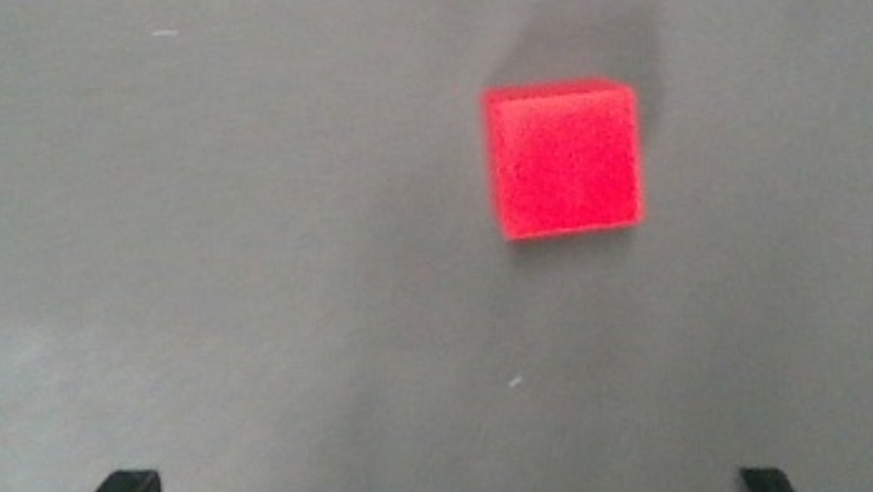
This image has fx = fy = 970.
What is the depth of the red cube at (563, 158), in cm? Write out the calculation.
Physical size ≈ 3.8 cm
Endpoints: (488, 166), (640, 151)
Apparent size = sqrt((640 - 488)^2 + (166 - 151)^2) = 153 px
Depth = focal length * physical size / apparent size = 970 * 3.8 / 153 = 24.1 cm
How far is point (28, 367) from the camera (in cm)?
26.7
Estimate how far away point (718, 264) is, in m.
0.284
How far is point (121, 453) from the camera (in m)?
0.273
